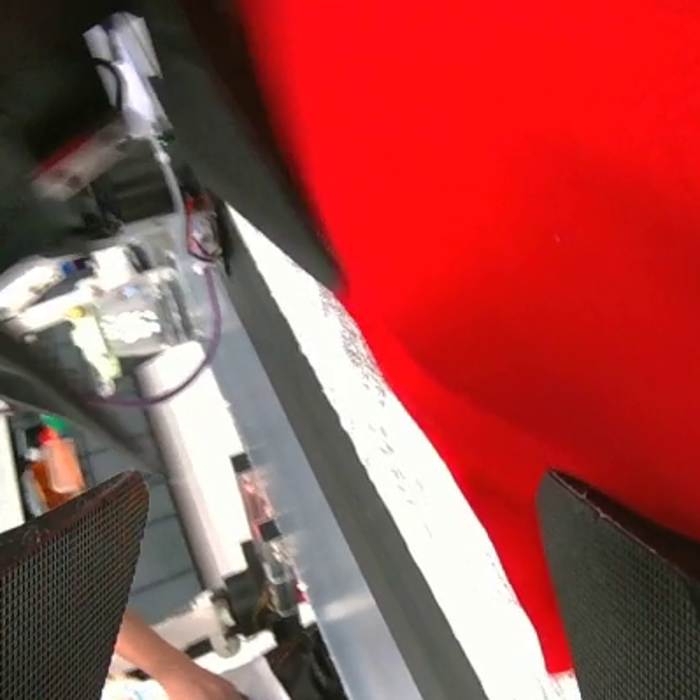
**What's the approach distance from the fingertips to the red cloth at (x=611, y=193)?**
15 millimeters

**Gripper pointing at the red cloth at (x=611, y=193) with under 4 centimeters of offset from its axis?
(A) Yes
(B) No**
B

